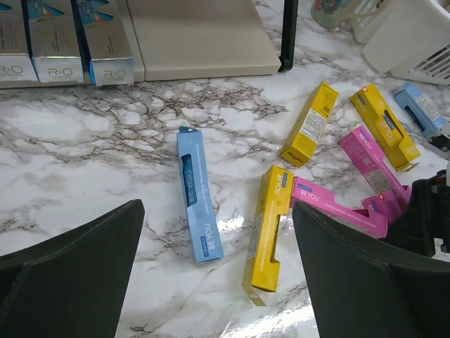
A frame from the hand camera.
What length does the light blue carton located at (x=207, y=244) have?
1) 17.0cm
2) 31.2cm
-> 1
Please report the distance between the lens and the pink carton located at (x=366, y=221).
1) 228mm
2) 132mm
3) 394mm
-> 3
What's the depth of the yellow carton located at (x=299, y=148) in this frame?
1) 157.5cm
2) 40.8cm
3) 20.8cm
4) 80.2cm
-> 2
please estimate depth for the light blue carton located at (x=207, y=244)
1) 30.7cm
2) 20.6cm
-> 1
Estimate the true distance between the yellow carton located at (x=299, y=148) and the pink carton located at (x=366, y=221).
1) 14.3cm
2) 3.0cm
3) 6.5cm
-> 1
